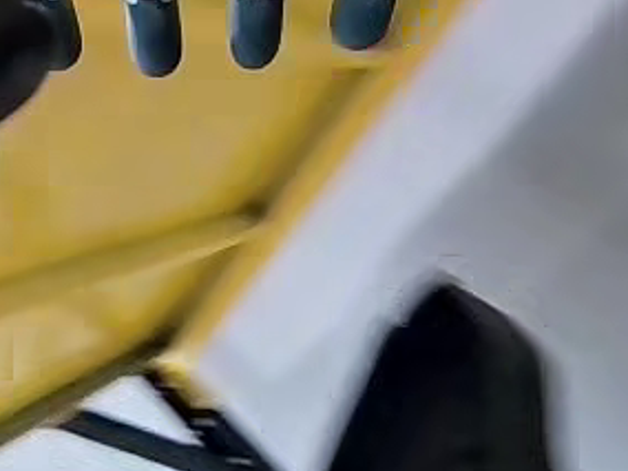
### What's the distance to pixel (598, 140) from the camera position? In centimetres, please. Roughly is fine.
The camera is 77 centimetres from pixel (598, 140).

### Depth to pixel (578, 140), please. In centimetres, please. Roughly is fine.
Roughly 78 centimetres.

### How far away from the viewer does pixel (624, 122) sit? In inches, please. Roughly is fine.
Depth: 30 inches.

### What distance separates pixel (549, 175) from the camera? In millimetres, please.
The camera is 796 millimetres from pixel (549, 175).

